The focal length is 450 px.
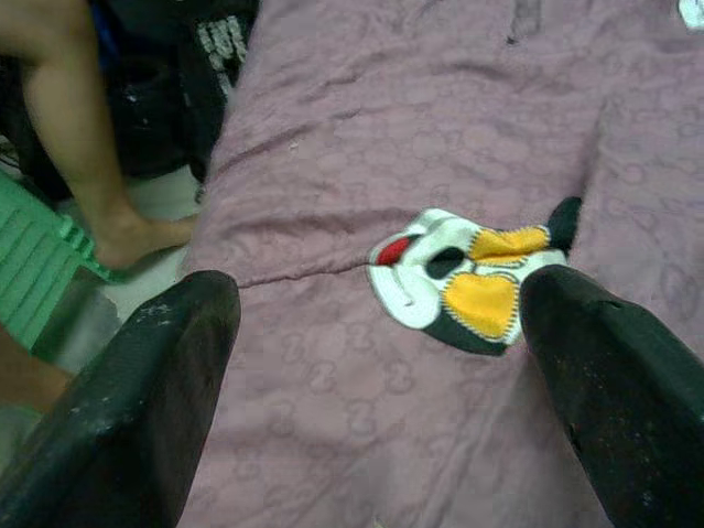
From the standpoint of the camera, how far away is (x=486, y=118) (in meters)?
0.299

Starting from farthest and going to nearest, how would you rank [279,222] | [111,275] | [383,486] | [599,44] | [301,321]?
[111,275]
[599,44]
[279,222]
[301,321]
[383,486]

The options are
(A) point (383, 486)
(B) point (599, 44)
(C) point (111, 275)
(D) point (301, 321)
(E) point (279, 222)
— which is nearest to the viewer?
(A) point (383, 486)

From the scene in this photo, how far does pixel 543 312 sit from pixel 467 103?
260 mm

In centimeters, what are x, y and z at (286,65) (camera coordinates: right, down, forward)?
(-6.5, -19.9, 44.5)

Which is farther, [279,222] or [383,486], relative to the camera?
[279,222]

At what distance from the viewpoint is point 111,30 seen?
954 millimetres

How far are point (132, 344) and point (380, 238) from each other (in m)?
0.185

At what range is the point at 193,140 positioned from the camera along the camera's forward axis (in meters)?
1.018

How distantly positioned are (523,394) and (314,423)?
0.083m

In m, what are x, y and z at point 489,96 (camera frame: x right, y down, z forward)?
(0.098, -0.120, 0.317)

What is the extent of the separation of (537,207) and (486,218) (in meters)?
0.027

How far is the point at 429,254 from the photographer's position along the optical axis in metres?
0.228

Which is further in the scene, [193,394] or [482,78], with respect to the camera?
[482,78]

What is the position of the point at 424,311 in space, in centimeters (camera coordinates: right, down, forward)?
(3.4, 2.2, 20.8)

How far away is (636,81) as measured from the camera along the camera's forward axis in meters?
0.286

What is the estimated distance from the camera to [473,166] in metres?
0.268

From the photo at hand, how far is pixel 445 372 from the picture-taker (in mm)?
187

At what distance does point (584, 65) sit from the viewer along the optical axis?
313 millimetres

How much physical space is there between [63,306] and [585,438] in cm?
96.1

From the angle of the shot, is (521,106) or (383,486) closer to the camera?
(383,486)

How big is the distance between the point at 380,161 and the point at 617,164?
13.6 cm

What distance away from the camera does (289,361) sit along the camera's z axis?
0.674 ft
